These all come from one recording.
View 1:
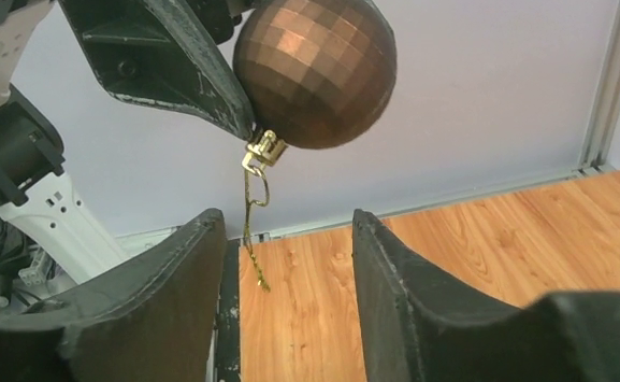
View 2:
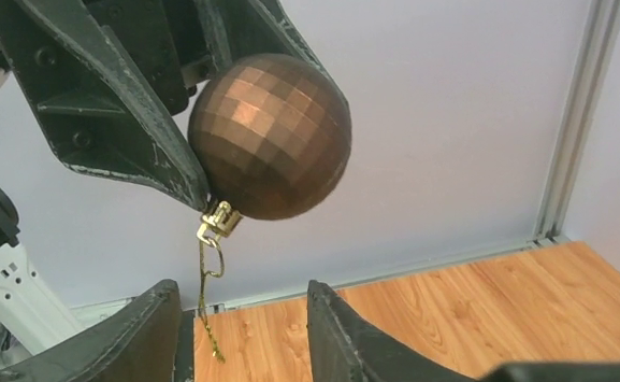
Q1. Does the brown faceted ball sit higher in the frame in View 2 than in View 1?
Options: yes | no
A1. no

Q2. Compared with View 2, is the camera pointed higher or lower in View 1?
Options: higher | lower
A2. lower

